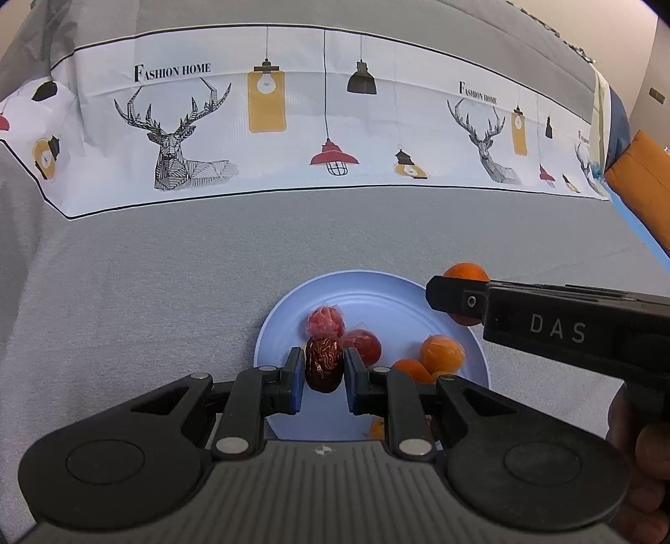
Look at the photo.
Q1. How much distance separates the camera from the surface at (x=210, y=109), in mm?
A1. 409

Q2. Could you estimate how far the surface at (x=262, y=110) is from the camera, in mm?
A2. 433

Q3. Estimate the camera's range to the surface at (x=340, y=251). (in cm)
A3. 34.9

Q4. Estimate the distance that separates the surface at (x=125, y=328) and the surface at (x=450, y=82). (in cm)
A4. 68.6

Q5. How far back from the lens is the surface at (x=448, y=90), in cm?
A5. 51.6

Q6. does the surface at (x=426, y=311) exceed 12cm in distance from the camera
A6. yes

